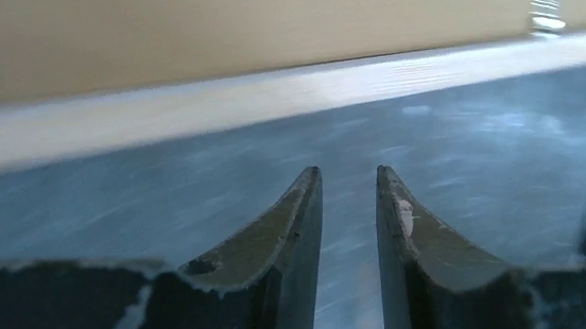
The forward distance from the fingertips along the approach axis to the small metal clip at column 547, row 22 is 0.105 m.
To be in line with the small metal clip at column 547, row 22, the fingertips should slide 0.102 m to the right.
